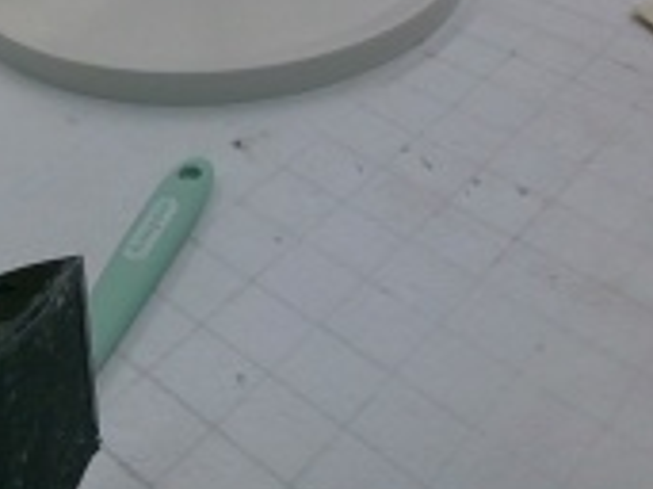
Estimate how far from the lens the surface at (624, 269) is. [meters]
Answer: That's 0.228 meters.
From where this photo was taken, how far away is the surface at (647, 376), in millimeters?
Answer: Approximately 204 millimeters.
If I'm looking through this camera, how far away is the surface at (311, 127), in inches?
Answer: The depth is 10.6 inches.
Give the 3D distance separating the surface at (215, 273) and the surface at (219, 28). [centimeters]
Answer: About 10.4 centimeters apart.
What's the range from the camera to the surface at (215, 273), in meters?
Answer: The surface at (215, 273) sits about 0.227 meters away.
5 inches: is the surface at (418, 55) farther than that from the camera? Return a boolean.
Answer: True
